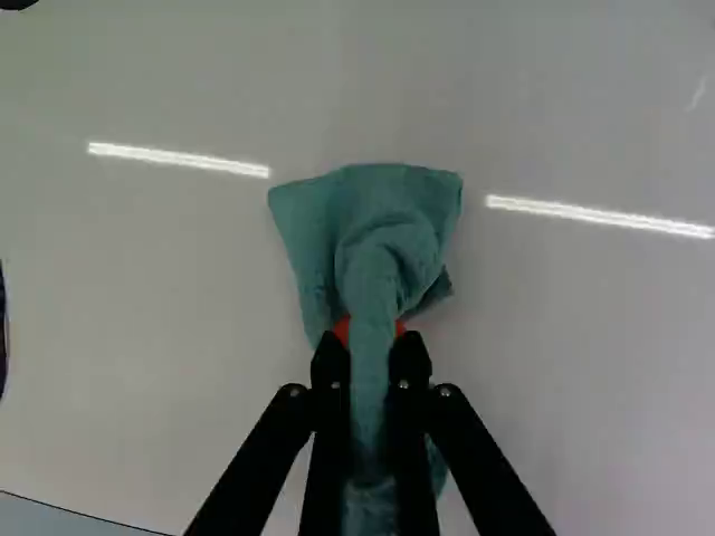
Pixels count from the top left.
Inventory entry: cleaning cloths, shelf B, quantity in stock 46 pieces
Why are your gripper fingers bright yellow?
They aren't yellow; they're black.

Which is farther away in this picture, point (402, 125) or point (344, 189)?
Point (402, 125).

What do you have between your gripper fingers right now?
I have a piece of teal cloth between my gripper fingers.

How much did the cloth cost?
I can't tell what the cloth cost from the photo.

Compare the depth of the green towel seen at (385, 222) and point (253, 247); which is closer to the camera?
The green towel seen at (385, 222).

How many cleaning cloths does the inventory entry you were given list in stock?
The entry lists 46 pieces in stock.

